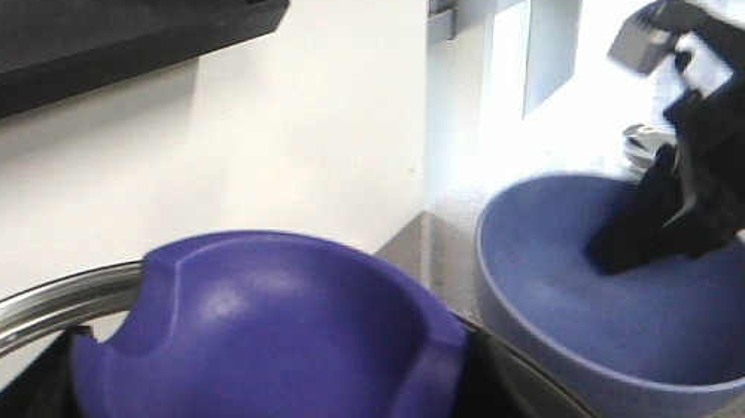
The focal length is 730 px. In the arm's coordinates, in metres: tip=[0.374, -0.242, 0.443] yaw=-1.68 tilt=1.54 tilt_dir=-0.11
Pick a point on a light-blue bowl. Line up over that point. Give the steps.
Light-blue bowl: at (653, 341)
Where the gripper would land: (278, 382)
Offset right in the picture ≈ 0.194 m
Offset up in the picture ≈ 0.247 m
Picture right, in the arm's axes = (cos(yaw), sin(yaw)) = (cos(-1.68), sin(-1.68)) = (-0.109, -0.994)
Picture up, in the arm's axes = (-sin(yaw), cos(yaw)) = (0.994, -0.109)
Move = offset right * picture right + offset up * picture up = 0.194 * (-0.109, -0.994) + 0.247 * (0.994, -0.109) = (0.224, -0.220) m
Target = tip + move = (0.374, -0.242) + (0.224, -0.220) = (0.598, -0.462) m
Distance to move = sqrt(0.224^2 + (-0.220)^2) = 0.314 m
Lined up before moving (within 0.02 m)? 0.314 >= 0.02, so no
